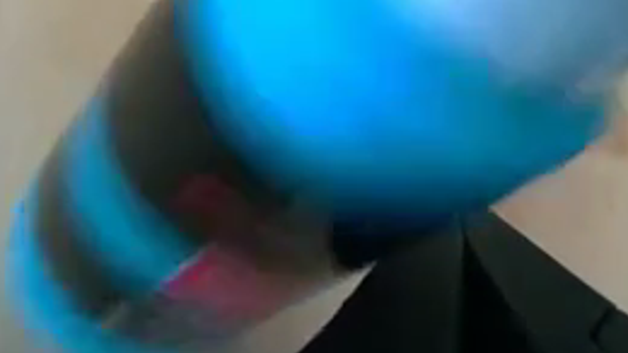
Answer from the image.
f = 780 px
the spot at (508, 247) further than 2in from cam Yes.
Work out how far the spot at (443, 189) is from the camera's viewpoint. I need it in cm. 6.3cm.
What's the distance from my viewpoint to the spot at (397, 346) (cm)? 6.7cm.
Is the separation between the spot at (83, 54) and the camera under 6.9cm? No.
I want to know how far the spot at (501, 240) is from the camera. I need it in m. 0.089m.
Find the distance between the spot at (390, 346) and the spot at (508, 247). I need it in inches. 1.1in.
